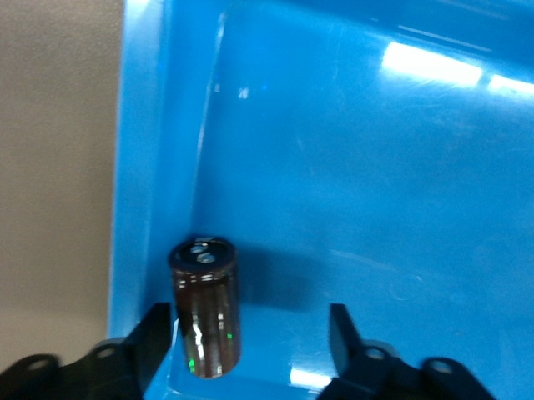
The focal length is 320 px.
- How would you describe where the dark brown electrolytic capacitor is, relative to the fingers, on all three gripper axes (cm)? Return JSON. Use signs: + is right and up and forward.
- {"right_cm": -1.6, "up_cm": 1.9, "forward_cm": -2.5}
